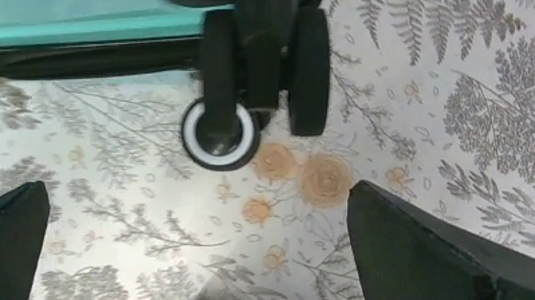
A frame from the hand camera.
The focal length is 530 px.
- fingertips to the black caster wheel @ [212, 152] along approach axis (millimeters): 133
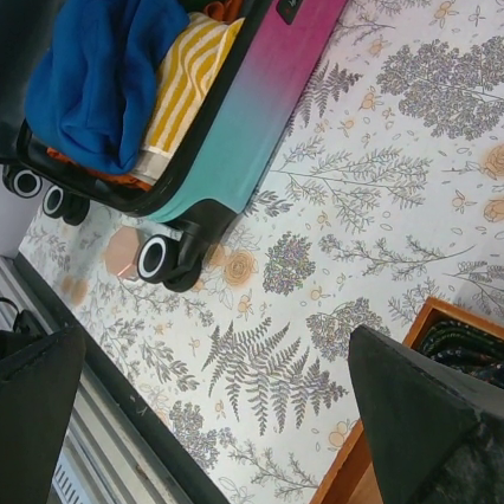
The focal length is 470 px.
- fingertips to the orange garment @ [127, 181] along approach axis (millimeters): 350
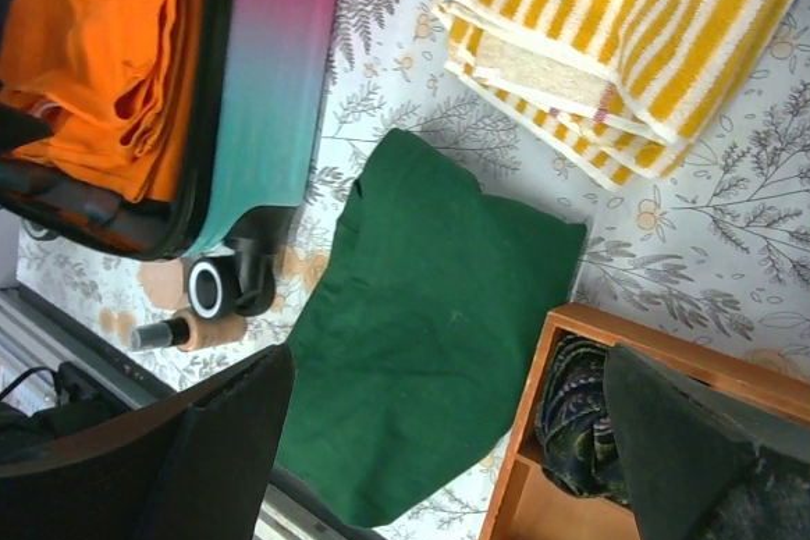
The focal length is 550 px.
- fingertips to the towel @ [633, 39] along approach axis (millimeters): 177
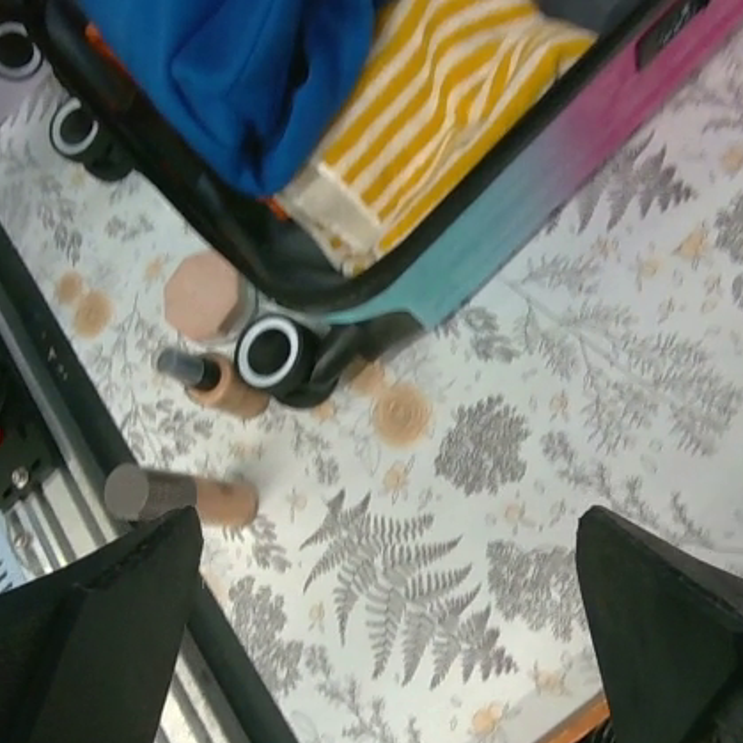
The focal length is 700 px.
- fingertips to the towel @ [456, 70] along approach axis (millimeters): 324
